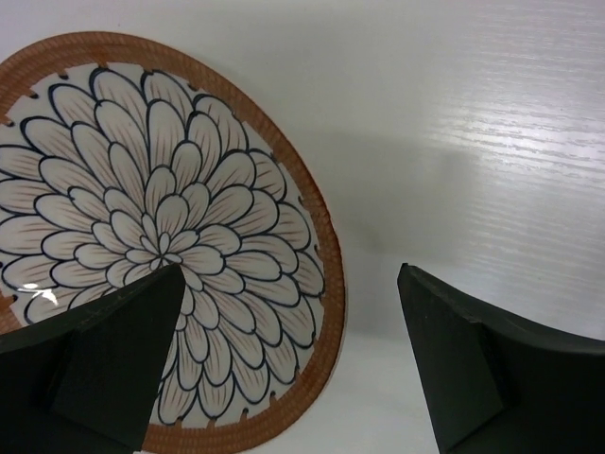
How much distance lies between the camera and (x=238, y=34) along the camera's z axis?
161 mm

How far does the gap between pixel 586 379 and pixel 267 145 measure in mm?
117

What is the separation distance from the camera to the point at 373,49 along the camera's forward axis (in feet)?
0.493

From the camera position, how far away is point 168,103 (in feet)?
0.515

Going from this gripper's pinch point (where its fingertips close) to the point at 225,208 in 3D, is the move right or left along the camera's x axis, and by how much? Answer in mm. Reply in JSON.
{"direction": "left", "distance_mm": 31}

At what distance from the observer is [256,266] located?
0.591ft

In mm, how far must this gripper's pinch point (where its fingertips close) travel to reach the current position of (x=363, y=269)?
44

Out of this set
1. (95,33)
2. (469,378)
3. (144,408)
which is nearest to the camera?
(469,378)

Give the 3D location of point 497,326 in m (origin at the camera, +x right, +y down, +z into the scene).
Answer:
(0.042, 0.022, 0.081)

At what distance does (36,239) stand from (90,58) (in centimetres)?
11.4

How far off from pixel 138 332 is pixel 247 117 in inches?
3.21

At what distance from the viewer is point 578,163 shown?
14.3 centimetres

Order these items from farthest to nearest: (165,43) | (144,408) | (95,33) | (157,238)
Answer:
1. (157,238)
2. (165,43)
3. (95,33)
4. (144,408)

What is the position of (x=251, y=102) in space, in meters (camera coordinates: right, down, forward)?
(-0.019, -0.043, 0.128)

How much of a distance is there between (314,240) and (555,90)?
0.108 m

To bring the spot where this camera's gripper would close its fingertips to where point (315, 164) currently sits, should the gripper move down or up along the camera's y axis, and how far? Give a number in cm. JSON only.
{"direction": "up", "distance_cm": 4.7}

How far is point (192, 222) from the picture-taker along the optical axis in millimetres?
183

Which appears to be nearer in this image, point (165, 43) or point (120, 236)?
point (165, 43)

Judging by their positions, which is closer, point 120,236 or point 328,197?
point 328,197

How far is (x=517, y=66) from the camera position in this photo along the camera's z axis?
0.140 meters

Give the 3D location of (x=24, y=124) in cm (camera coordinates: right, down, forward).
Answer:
(-13.4, -4.8, 17.4)

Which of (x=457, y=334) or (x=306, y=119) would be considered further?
(x=306, y=119)

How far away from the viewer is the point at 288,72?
6.33 inches

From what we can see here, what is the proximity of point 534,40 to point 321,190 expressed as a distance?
100mm

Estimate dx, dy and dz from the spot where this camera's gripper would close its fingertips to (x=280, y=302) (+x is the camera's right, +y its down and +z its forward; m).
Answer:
(-0.006, 0.018, 0.031)

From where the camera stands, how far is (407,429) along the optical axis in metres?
0.195

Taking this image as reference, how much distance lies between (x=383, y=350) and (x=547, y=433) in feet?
0.415
